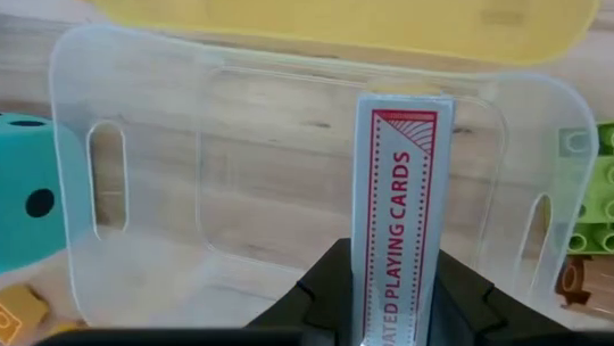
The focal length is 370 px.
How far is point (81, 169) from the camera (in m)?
0.235
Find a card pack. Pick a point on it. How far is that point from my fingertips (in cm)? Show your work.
Where the fingertips would meet: pixel (385, 254), depth ~ 10.9 cm
Card pack: pixel (393, 258), depth ~ 7.9 cm
Ahead = object depth - fingertip depth = 7.9 - 10.9 = -3.0 cm
Right of the fingertips ~ -0.1 cm
Down from the fingertips ~ -0.4 cm
Straight-line distance = sqrt(ahead**2 + right**2 + down**2) = sqrt((-3.0)**2 + (-0.1)**2 + (-0.4)**2) = 3.0 cm
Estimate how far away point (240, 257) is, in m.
0.241
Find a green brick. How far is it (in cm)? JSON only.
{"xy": [600, 204], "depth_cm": 17.1}
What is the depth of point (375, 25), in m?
0.189
